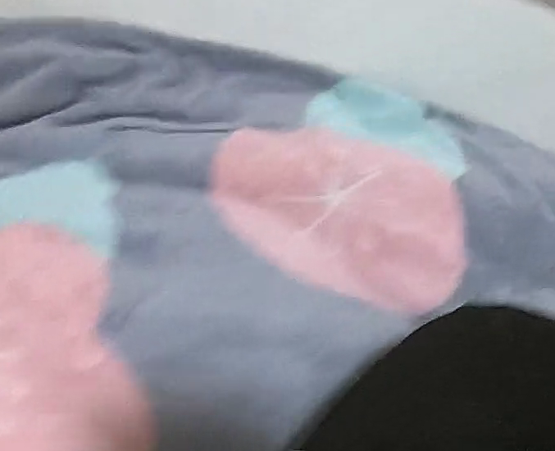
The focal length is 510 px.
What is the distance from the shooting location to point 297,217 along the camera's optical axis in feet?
1.31

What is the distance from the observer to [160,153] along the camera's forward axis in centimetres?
42.3

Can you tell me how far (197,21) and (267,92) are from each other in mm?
107

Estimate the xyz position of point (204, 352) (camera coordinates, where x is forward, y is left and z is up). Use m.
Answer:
(0.303, 0.046, -0.075)

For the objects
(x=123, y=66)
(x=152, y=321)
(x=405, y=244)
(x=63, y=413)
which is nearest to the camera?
(x=63, y=413)

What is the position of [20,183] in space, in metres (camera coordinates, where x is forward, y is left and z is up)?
(0.384, 0.215, 0.044)

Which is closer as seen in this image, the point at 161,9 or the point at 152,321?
the point at 152,321

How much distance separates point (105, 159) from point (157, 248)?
110 millimetres

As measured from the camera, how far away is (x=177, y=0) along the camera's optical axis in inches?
18.39

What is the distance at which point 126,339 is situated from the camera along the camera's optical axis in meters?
0.30

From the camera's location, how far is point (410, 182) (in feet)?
1.40

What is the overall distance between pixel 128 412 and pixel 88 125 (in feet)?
0.90

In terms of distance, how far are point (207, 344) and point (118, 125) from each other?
236 millimetres

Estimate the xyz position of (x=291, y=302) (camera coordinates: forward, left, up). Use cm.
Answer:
(34.2, -0.9, -5.2)

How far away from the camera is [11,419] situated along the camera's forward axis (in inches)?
9.86

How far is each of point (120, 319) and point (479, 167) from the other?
34.4cm

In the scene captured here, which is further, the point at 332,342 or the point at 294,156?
the point at 294,156

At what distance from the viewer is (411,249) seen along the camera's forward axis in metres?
0.39

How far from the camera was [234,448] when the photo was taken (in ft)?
0.86

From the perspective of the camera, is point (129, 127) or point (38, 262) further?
point (129, 127)

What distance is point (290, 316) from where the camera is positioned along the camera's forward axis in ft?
1.09

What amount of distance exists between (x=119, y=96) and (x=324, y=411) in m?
0.34

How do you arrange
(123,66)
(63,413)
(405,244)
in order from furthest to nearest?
(123,66)
(405,244)
(63,413)
